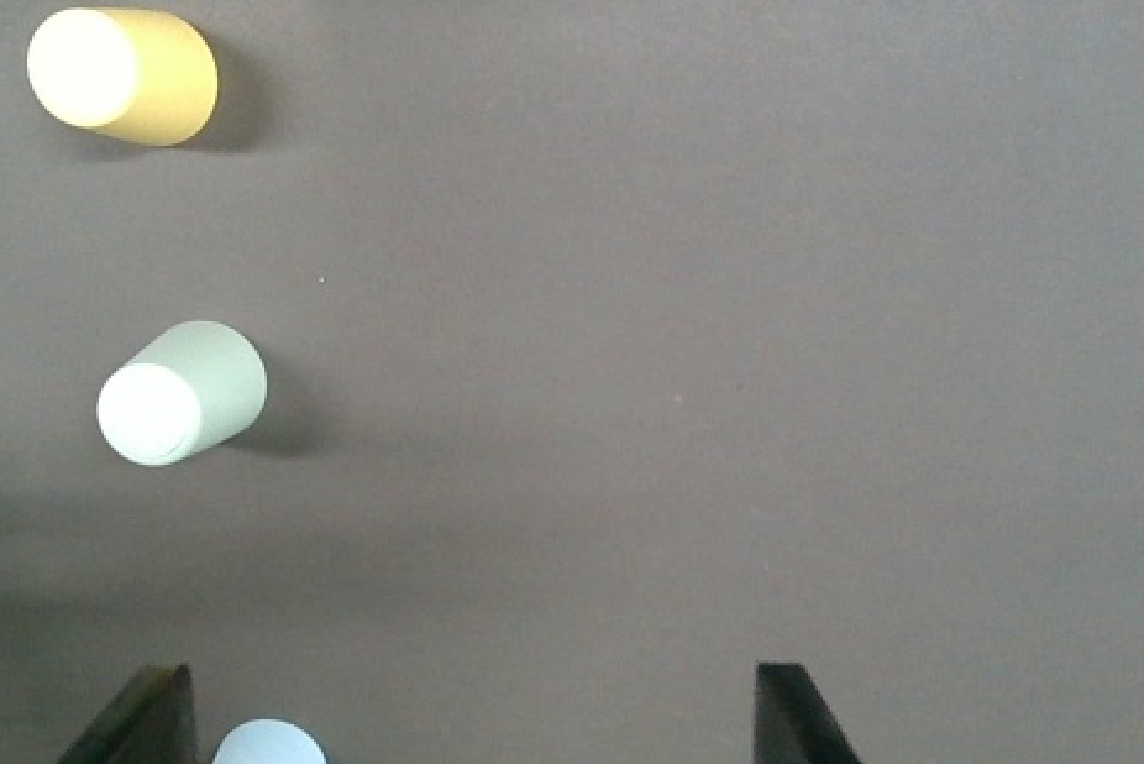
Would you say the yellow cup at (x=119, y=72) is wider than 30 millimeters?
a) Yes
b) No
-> a
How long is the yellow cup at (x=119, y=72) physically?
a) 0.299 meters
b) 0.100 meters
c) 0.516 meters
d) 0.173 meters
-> b
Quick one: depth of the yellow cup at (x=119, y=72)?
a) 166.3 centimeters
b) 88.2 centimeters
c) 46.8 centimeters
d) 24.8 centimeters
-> c
